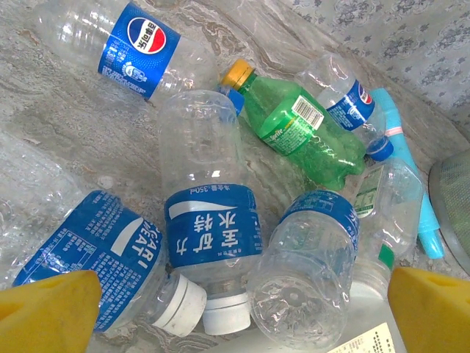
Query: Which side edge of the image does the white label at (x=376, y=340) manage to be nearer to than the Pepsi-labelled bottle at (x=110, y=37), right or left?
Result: right
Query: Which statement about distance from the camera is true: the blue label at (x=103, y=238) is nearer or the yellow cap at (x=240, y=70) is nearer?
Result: the blue label is nearer
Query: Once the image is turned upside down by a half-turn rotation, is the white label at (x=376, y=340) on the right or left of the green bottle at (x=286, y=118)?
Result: left
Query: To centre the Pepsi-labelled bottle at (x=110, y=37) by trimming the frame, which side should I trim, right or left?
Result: right
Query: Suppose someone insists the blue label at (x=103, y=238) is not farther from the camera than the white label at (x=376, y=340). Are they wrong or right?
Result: right
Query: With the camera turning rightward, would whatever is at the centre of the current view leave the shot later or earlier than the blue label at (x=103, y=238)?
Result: later
